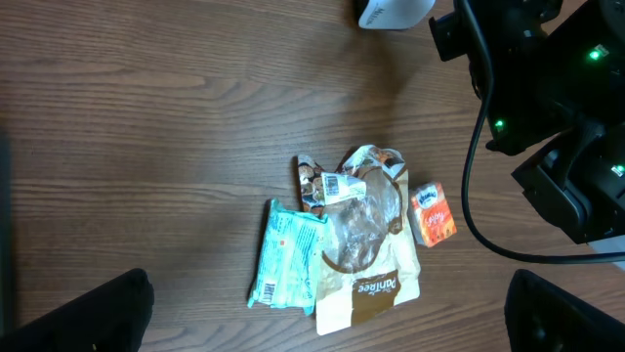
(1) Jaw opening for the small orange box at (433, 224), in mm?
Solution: 56 mm
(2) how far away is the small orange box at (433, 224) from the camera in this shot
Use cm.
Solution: 41.4 cm
